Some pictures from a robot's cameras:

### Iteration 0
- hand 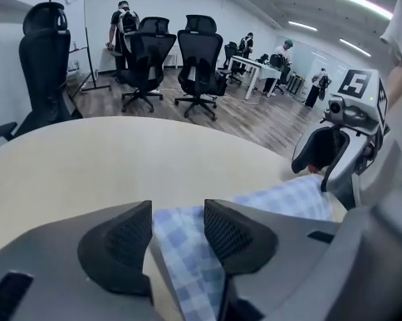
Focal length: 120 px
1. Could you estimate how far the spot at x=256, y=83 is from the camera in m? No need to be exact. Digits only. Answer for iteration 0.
3.2
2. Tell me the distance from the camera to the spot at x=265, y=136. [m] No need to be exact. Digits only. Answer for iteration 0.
1.7

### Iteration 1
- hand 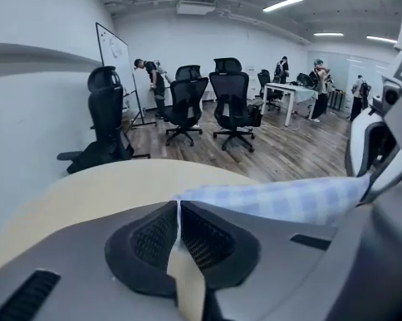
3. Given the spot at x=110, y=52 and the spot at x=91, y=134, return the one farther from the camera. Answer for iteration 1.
spot at x=91, y=134
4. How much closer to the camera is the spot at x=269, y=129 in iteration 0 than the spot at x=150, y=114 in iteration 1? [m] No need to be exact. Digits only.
1.2
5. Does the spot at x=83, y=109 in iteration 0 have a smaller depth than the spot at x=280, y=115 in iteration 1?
Yep
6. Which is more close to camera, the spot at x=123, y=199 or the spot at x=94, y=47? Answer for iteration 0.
spot at x=123, y=199
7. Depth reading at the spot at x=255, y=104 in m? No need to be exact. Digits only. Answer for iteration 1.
1.4
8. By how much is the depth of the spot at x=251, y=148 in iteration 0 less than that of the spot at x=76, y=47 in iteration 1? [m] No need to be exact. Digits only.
0.4
